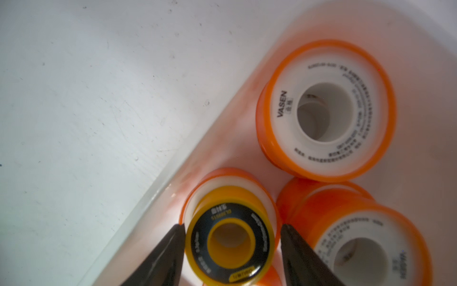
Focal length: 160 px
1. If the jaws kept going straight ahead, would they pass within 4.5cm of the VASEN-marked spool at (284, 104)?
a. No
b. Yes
a.
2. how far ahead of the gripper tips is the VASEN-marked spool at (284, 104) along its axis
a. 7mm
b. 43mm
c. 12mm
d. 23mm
d.
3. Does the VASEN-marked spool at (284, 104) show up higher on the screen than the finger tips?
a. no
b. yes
b.
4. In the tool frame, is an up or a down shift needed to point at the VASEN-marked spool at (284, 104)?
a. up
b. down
a.
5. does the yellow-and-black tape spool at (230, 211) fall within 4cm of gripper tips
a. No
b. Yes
b.
